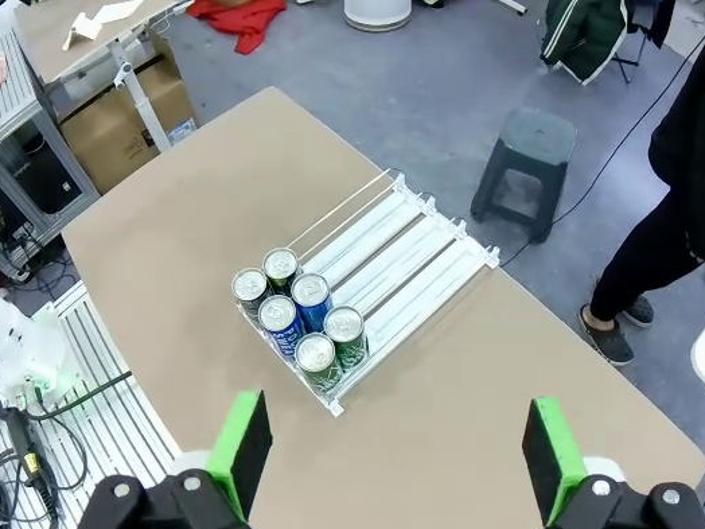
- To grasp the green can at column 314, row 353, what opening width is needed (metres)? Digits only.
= 0.048
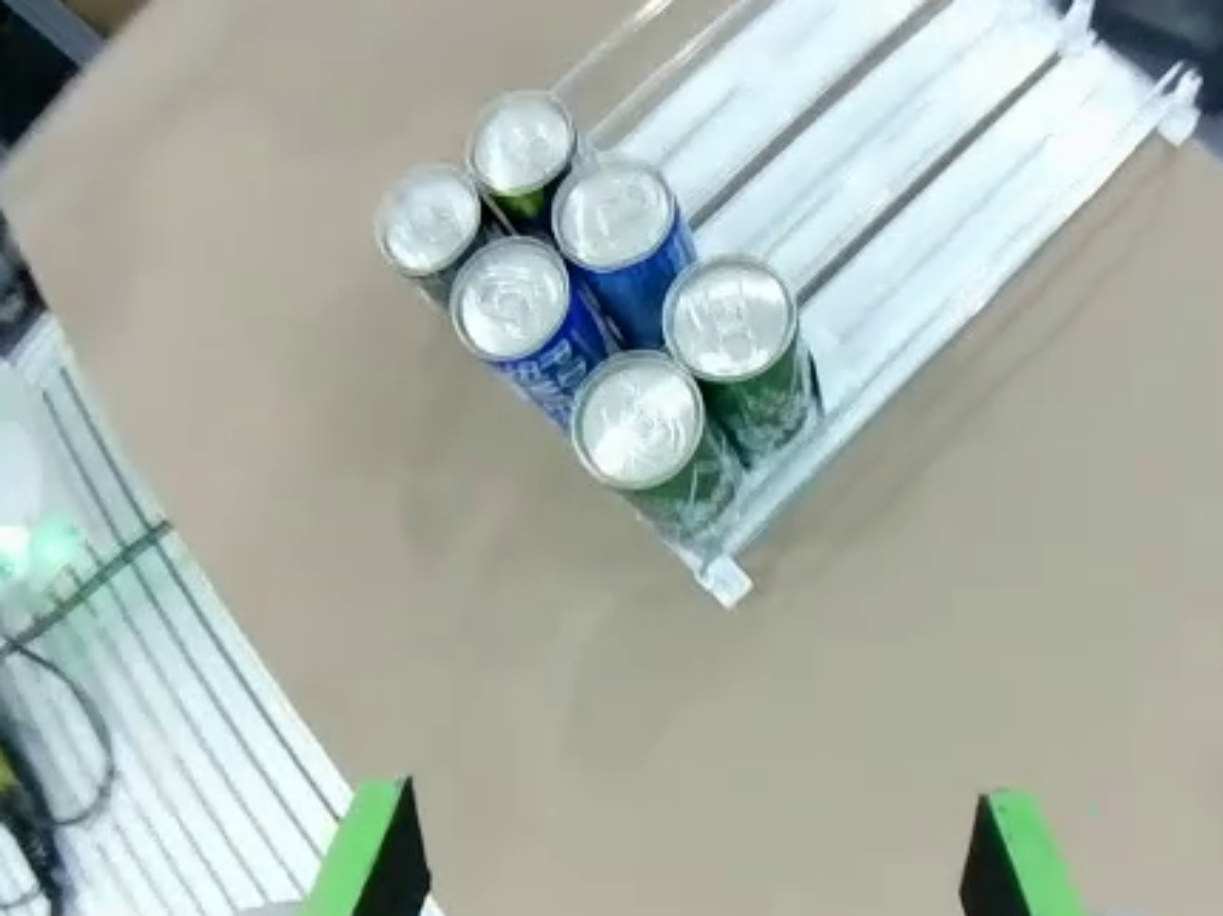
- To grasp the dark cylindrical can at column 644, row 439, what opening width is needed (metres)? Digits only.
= 0.047
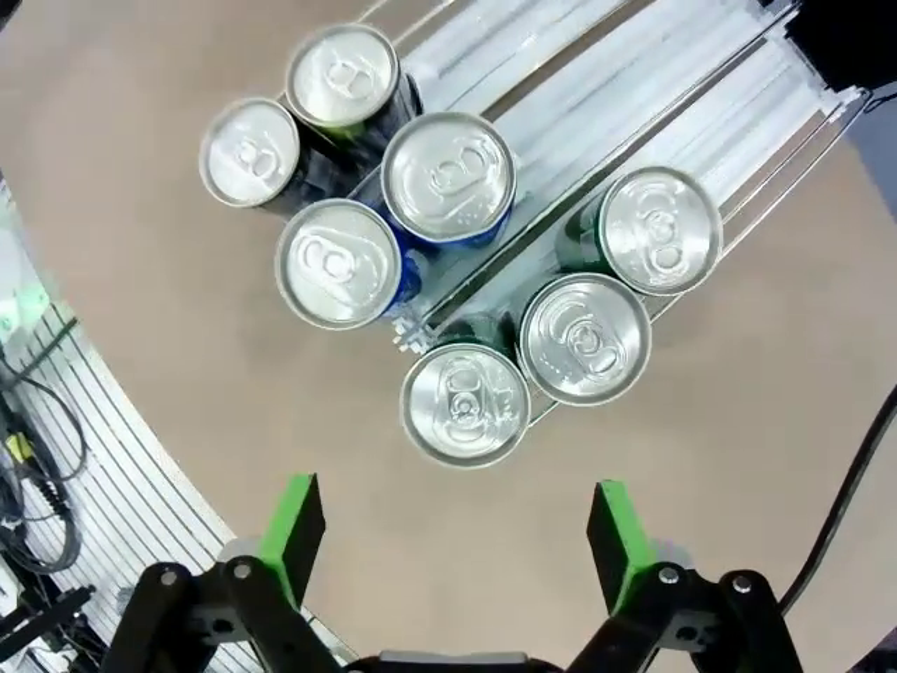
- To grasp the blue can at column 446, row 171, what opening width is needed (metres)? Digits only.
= 0.052
